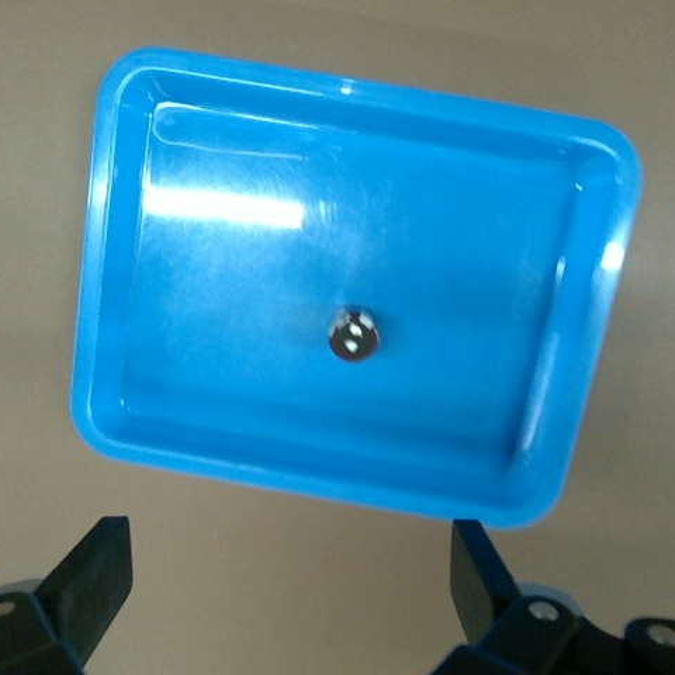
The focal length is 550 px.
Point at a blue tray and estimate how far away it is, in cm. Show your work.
Pixel: (269, 200)
Endpoints: (85, 243), (602, 334)
Size in the image = √((602 - 85)² + (334 - 243)²) = 525 px
Physical size ≈ 33.5 cm
Depth = focal length · physical size / size in the image = 550 · 33.5 / 525 = 35.1 cm
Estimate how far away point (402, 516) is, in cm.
40.0
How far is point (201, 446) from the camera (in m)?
0.38
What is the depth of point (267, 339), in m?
0.38
